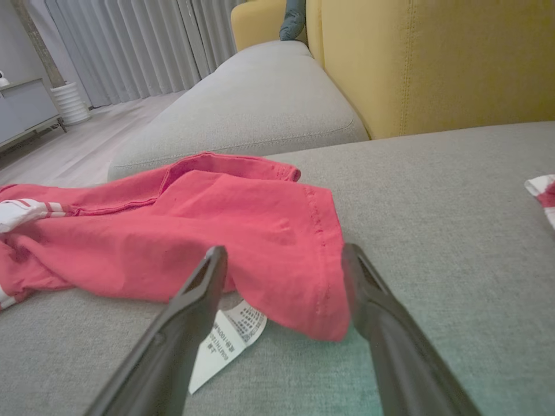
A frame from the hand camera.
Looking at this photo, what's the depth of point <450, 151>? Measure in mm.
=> Approximately 293 mm.
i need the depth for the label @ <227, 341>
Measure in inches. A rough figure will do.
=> The label @ <227, 341> sits about 6 in away.
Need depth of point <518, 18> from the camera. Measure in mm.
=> 376 mm.
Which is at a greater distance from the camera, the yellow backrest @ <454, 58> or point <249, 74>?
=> Point <249, 74> is farther.
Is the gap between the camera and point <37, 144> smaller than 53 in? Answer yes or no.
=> no
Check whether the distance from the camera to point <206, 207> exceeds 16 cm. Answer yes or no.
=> yes
